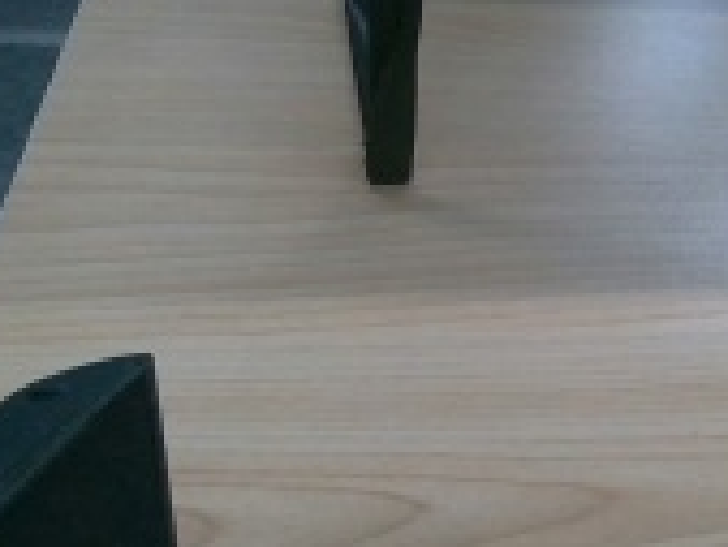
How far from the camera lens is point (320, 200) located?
0.266m

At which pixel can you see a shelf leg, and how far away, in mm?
[381, 6], 231 mm

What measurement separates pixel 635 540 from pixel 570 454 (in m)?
0.024

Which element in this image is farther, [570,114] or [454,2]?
[454,2]

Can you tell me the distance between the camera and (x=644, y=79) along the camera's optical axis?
1.114 ft

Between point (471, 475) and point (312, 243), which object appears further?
point (312, 243)

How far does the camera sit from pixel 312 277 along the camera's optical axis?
0.238 m

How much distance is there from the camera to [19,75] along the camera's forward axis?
1.699m

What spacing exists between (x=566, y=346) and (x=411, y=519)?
0.211 feet

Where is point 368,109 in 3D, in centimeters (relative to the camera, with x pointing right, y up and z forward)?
(0.2, 4.3, 25.5)

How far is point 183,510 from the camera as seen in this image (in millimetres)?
180

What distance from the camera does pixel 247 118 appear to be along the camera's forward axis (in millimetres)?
301

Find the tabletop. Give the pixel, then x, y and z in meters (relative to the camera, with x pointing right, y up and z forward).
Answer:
(631,458), at (0.057, -0.039, 0.192)

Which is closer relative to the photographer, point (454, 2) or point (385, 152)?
point (385, 152)

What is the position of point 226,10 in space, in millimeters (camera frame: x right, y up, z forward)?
(-49, 97, 366)

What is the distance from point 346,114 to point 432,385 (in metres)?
0.126

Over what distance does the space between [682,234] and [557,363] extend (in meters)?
0.072

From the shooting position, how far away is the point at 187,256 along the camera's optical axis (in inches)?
9.58

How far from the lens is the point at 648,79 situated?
340 mm
